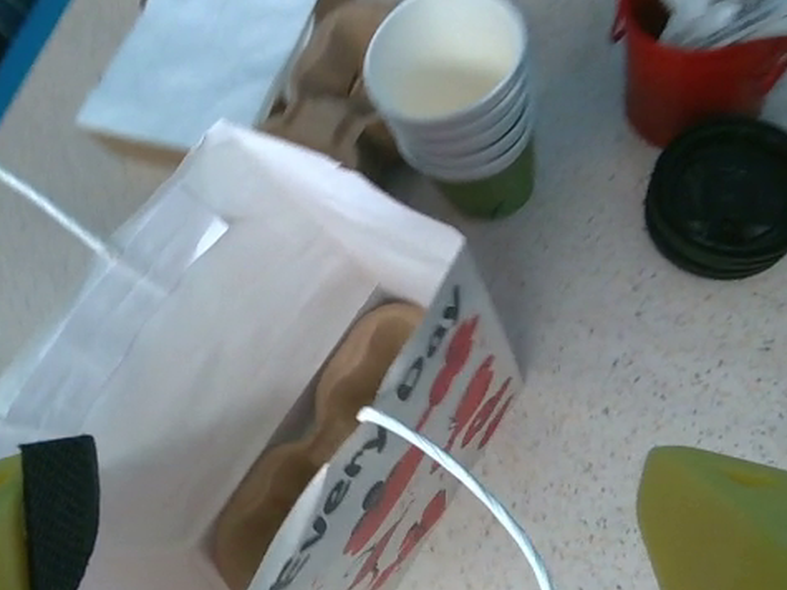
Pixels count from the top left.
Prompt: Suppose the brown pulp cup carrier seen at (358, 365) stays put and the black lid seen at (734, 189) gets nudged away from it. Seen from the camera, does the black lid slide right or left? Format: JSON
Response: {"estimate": "right"}

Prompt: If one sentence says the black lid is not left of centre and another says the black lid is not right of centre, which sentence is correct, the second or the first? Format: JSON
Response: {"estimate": "the first"}

